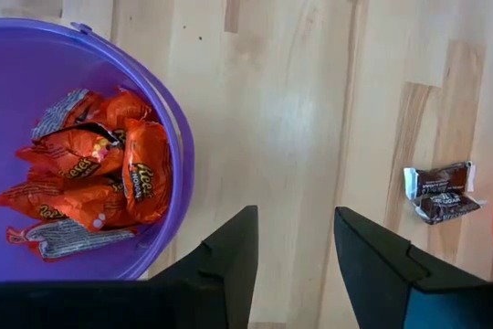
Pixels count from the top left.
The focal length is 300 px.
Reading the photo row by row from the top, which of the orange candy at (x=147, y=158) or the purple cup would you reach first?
the purple cup

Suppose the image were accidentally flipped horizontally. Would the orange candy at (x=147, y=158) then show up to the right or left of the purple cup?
left

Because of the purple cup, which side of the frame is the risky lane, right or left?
left

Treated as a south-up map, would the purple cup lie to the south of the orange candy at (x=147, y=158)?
yes

